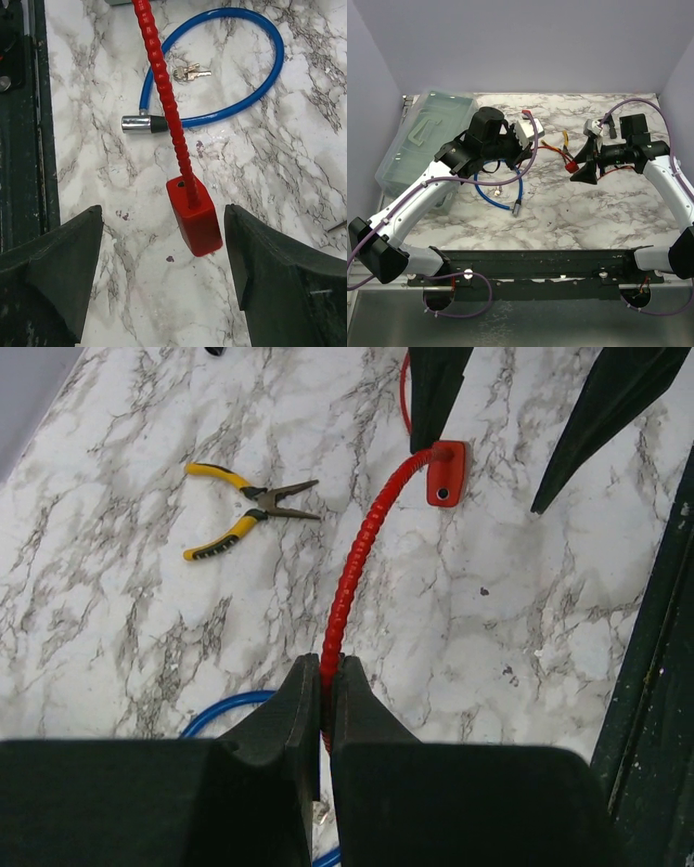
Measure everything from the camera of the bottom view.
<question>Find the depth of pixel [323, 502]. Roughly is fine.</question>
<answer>46 centimetres</answer>
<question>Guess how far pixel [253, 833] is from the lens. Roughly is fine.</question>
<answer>5 centimetres</answer>
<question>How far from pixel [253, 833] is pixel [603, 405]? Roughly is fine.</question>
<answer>19 centimetres</answer>
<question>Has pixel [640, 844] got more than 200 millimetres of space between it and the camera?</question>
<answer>yes</answer>
